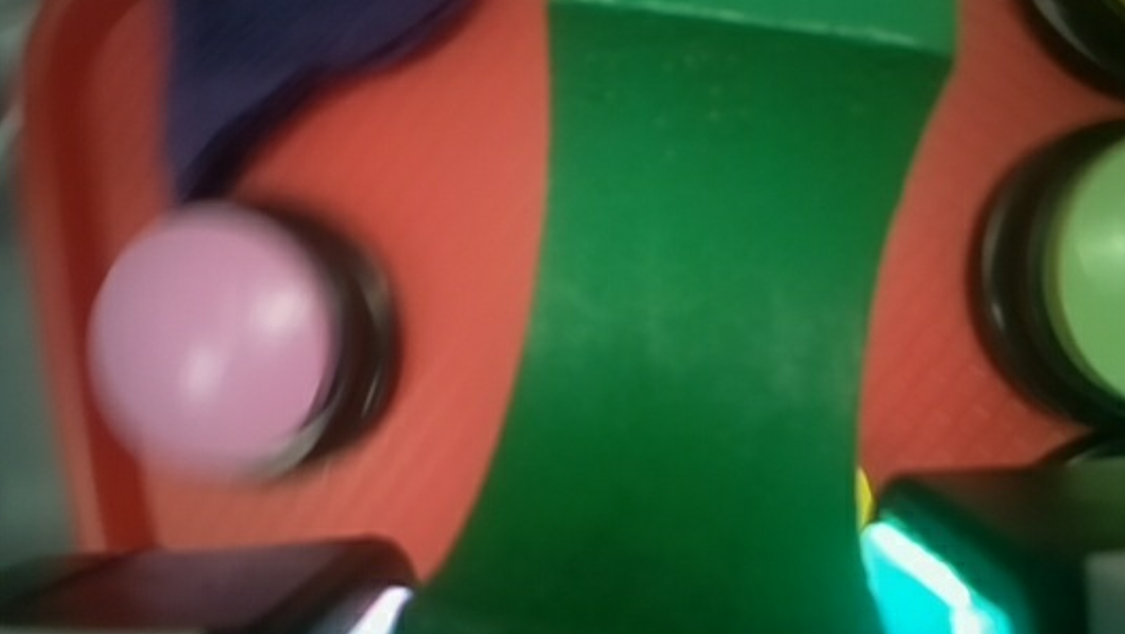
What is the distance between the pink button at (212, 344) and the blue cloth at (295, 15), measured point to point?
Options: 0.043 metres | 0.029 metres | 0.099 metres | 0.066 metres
0.099 metres

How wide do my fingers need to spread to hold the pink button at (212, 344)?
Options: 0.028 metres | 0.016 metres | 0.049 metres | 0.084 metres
0.084 metres

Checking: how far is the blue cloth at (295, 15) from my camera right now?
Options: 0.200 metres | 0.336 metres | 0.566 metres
0.200 metres

